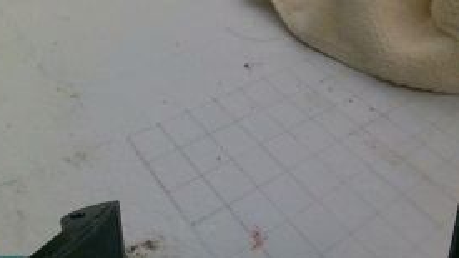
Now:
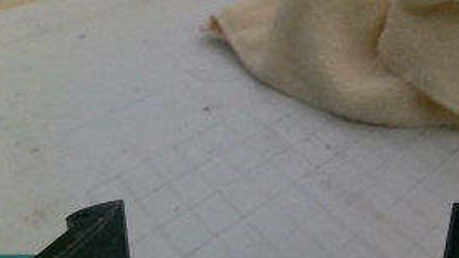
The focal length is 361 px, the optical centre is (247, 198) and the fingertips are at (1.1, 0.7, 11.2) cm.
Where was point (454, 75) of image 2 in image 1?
out of view
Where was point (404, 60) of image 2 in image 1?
out of view
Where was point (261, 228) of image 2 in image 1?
[305, 182]
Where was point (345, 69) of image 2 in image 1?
[394, 29]
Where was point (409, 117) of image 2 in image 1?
[458, 83]
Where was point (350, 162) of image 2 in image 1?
[394, 124]
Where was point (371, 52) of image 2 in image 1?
[423, 13]
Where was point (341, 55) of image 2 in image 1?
[391, 15]
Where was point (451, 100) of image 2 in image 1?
out of view
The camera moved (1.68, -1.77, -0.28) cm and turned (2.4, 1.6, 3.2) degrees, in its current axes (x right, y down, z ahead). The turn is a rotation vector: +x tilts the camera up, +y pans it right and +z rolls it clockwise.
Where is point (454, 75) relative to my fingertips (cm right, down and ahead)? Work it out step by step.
In image 1: out of view, so can't triangulate
Depth ≈ 22.6 cm
Right of the camera ≈ 13.1 cm
Down from the camera ≈ -7.8 cm
From the fingertips = (right, down, depth) − fingertips = (13.1, -7.8, 22.6) − (1.1, 0.7, 11.2) = (12.0, -8.5, 11.4) cm
Is that point where the fingertips would close? no
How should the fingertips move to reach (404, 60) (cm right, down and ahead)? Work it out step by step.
In image 1: out of view, so can't triangulate
Depth ≈ 22.5 cm
Right of the camera ≈ 9.9 cm
Down from the camera ≈ -8.7 cm
From the fingertips = (right, down, depth) − fingertips = (9.9, -8.7, 22.5) − (1.1, 0.7, 11.2) = (8.8, -9.4, 11.3) cm
Is that point where the fingertips would close? no
